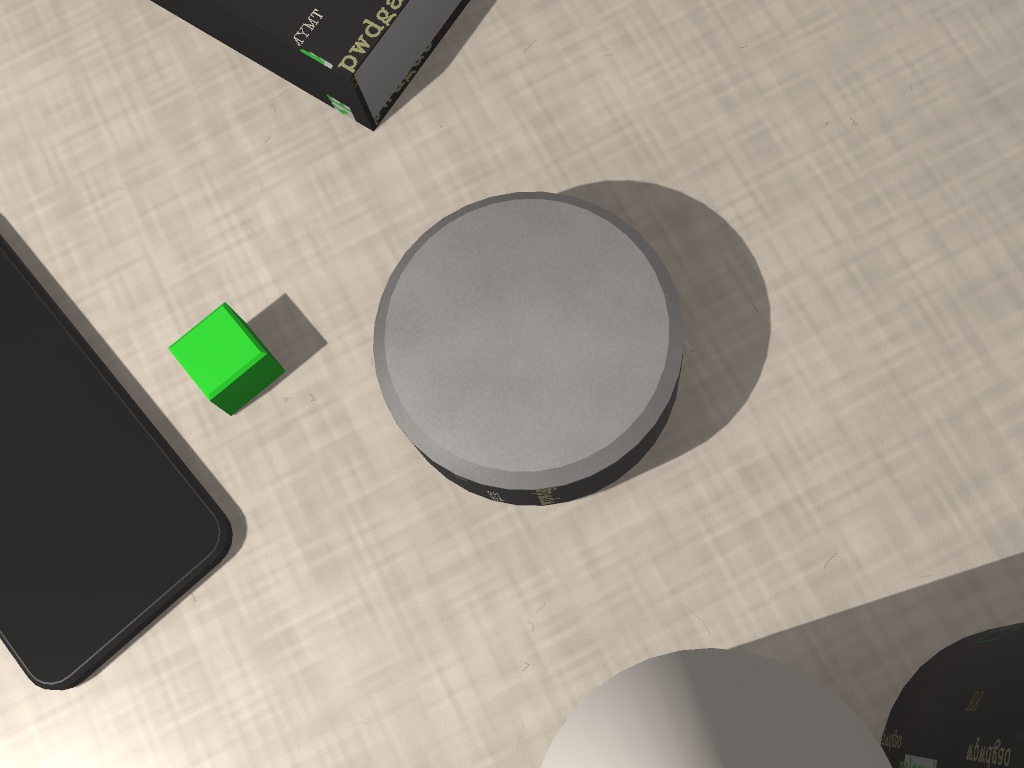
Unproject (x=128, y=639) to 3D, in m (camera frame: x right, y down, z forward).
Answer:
(-0.110, 0.073, 0.339)

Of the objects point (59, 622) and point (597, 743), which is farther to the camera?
point (59, 622)

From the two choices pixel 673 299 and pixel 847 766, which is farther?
pixel 673 299

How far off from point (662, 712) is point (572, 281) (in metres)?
0.17

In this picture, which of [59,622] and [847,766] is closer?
[847,766]

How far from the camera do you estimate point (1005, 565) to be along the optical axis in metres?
0.32

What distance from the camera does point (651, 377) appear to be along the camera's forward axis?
1.022ft

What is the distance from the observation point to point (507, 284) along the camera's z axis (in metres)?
0.32

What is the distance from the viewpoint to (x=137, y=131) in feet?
1.27

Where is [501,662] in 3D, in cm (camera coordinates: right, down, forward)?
(-0.3, 7.8, 33.1)

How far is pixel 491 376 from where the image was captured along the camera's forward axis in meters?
0.32

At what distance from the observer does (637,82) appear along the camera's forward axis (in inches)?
14.68

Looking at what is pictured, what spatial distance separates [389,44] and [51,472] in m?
0.16

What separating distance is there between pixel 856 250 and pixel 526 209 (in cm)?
10.2

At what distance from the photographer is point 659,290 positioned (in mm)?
318

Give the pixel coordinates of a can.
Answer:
(530,347)

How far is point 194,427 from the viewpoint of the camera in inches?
14.08
